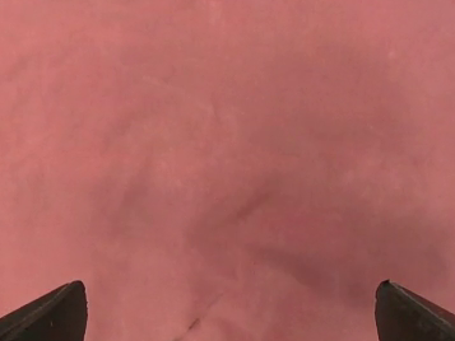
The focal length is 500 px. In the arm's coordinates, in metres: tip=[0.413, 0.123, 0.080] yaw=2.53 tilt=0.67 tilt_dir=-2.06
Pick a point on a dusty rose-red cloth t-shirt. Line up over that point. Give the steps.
Dusty rose-red cloth t-shirt: pixel (228, 125)
Where the gripper would land: (245, 245)
Gap right in the picture ≈ -0.007 m
Gap up in the picture ≈ 0.050 m
Picture right, in the arm's axes = (cos(yaw), sin(yaw)) = (cos(2.53), sin(2.53)) = (-0.819, 0.574)
Picture up, in the arm's axes = (-sin(yaw), cos(yaw)) = (-0.574, -0.819)
Move = gap right · picture right + gap up · picture up = -0.007 · (-0.819, 0.574) + 0.050 · (-0.574, -0.819) = (-0.023, -0.045) m
Goal = tip + move = (0.413, 0.123) + (-0.023, -0.045) = (0.390, 0.078) m
Distance to move = √((-0.023)² + (-0.045)²) = 0.051 m
Lined up to begin with (within 0.02 m)? 0.051 ≥ 0.02, so no
